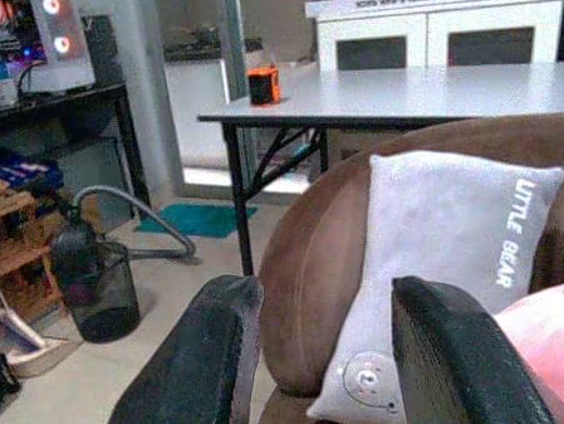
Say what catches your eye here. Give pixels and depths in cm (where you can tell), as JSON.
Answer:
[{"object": "grey pillow", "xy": [444, 271], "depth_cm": 65.1}, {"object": "lit computer case", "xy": [30, 29]}]

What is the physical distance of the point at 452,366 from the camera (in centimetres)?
6.7

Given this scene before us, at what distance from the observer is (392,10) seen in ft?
5.104

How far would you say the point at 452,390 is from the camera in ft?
0.214

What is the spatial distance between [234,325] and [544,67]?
5.046 ft

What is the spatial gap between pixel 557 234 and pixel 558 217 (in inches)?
1.06

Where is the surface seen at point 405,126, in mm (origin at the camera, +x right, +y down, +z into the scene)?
(244, -168, 1022)

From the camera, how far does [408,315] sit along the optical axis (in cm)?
8.9

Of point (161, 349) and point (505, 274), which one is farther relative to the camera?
point (505, 274)

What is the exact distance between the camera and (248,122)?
1171 millimetres

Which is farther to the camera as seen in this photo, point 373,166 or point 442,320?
point 373,166

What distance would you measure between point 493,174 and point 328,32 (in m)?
1.102

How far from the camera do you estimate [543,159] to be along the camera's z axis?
2.627 feet

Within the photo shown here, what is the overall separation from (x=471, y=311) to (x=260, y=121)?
1102 mm

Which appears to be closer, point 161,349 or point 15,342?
point 161,349

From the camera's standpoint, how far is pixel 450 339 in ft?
0.235

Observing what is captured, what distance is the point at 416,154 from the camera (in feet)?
2.448

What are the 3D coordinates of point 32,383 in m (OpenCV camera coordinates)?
(-0.701, 0.479, 1.410)
